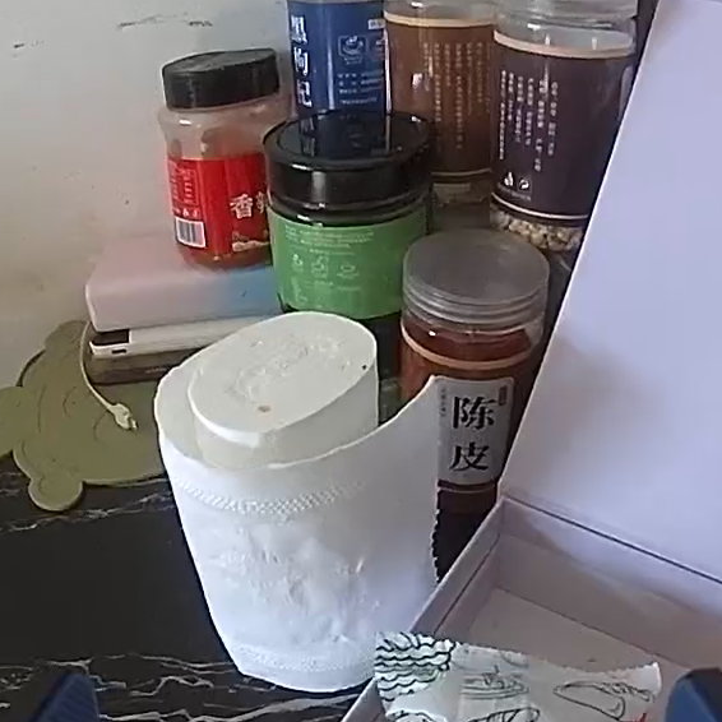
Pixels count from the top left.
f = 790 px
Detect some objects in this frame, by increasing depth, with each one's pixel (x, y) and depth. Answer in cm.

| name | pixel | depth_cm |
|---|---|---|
| white paper towel roll | [292, 387] | 23.5 |
| white paper towel roll | [302, 567] | 24.6 |
| clear plastic jar | [475, 301] | 28.9 |
| green jar | [350, 193] | 29.7 |
| clear plastic jar | [218, 112] | 34.8 |

